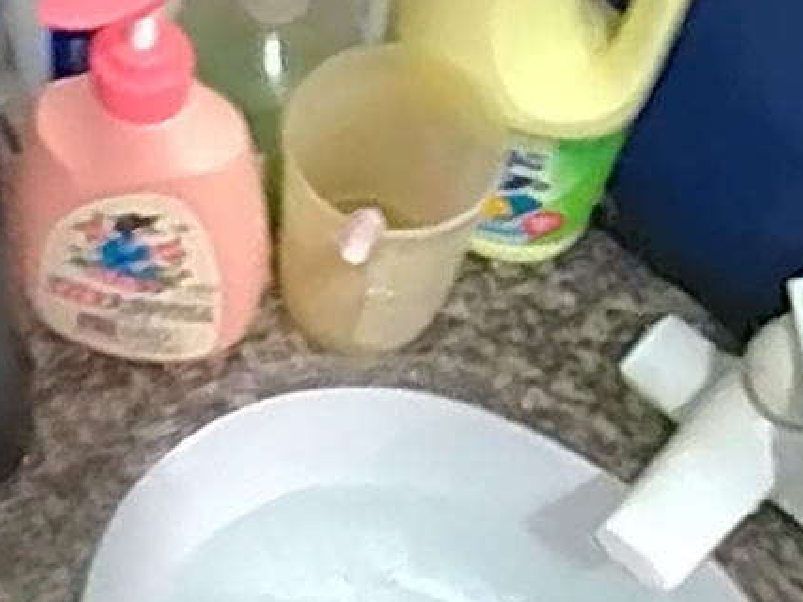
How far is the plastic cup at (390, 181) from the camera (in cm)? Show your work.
Endpoints: (390, 42), (390, 354)
Actual size ≈ 13.4 cm
Size in the image = 354 − 42 = 312 px
Focal length ≈ 1480 px
Depth = focal length × actual size / size in the image = 1480 × 13.4 / 312 = 63.6 cm
